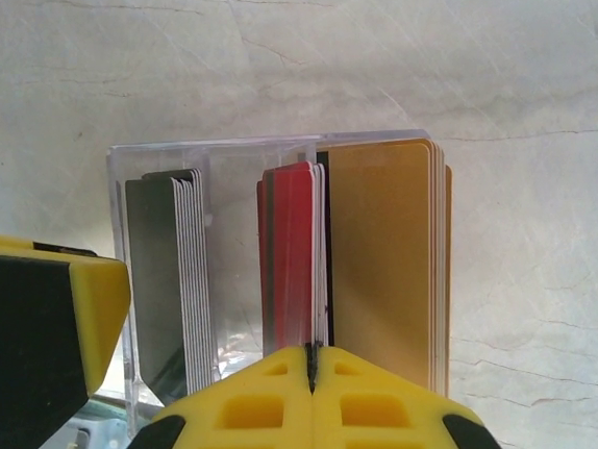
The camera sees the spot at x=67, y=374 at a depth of 9.8 centimeters.
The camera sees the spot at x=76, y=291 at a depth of 9.7 centimeters.
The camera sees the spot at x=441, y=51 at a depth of 17.5 centimeters.
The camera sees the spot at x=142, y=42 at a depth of 17.2 centimeters.
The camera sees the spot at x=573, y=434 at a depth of 19.6 centimeters.
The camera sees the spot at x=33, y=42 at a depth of 17.1 centimeters.
